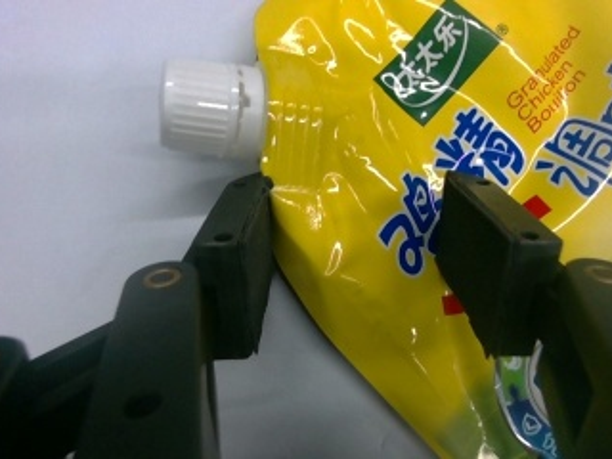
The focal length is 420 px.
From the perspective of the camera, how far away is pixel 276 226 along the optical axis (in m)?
0.090

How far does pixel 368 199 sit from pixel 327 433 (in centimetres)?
5.4

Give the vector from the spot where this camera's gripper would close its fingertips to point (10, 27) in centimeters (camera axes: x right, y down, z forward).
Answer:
(-8.7, -4.7, 0.3)

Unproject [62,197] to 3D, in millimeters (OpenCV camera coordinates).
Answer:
(-58, -8, 102)

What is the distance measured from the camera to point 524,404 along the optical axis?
8.4 cm

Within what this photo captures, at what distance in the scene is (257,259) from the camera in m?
0.078

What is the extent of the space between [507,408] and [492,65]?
8.3 centimetres

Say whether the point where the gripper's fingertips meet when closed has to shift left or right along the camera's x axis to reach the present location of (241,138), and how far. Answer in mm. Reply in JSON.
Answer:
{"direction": "left", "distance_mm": 25}

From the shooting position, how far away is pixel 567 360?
61mm

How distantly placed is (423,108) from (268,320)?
6.5 cm

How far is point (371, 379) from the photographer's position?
0.094m

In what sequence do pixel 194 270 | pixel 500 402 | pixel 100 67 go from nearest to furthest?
pixel 194 270 → pixel 500 402 → pixel 100 67

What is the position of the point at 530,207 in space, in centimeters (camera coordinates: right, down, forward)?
(5.5, -0.5, 9.7)

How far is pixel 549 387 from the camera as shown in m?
0.066

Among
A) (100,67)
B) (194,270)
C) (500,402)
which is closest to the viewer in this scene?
(194,270)

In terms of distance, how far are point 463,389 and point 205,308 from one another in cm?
6.2

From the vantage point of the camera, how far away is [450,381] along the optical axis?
9.1 centimetres

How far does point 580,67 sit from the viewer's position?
0.103 metres

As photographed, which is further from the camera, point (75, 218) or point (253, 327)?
point (75, 218)

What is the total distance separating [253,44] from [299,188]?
0.047 m

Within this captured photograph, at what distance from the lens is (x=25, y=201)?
0.102 m

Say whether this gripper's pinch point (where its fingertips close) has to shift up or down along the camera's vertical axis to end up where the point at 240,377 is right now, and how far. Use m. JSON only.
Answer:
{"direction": "down", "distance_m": 0.038}

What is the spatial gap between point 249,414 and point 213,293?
0.039 m

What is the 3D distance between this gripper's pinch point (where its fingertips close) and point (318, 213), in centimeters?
1.9

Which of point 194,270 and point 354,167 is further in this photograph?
point 354,167

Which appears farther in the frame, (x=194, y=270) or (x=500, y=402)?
(x=500, y=402)

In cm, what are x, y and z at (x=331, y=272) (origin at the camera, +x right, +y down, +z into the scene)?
(0.6, 1.0, 9.2)
